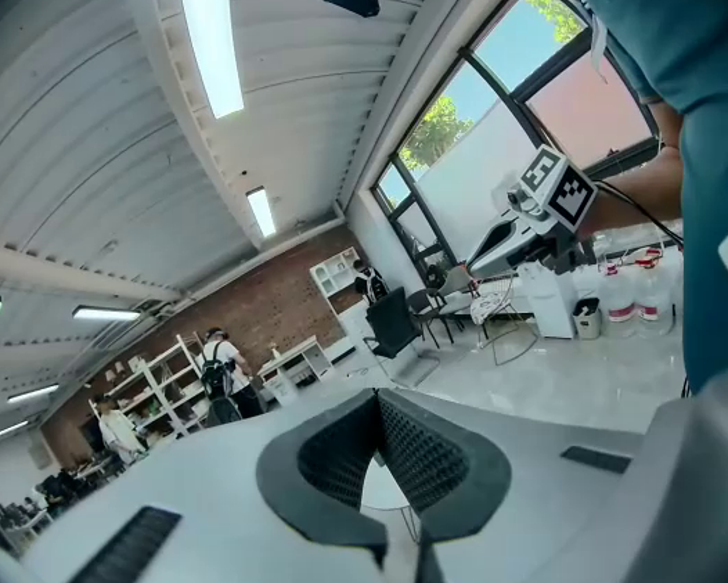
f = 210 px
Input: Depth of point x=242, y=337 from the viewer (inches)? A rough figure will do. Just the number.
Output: 164
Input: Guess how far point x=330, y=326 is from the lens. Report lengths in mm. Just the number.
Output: 4697
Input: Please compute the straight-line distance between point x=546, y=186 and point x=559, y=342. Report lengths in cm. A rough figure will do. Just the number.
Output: 212
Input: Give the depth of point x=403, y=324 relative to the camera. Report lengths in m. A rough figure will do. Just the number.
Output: 2.42
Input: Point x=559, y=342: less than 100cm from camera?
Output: no
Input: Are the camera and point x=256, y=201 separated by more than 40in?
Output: yes
